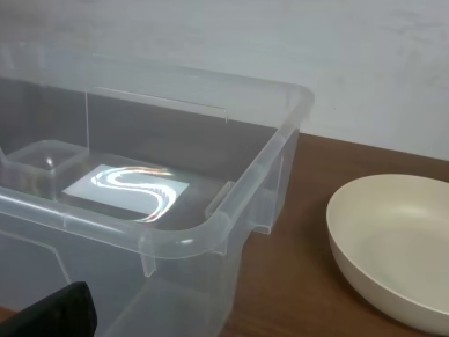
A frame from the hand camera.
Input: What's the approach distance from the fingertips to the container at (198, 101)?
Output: Measured along the approach axis, the fingertips are short of the container at (198, 101) by 34.6 centimetres.
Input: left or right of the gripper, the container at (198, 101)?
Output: For alignment with the container at (198, 101), the direction of travel is left.
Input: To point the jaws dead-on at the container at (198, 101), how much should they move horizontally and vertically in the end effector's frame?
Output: The in-plane displacement from the gripper axis to the container at (198, 101) amounts to 8.9 centimetres left and 4.1 centimetres down.
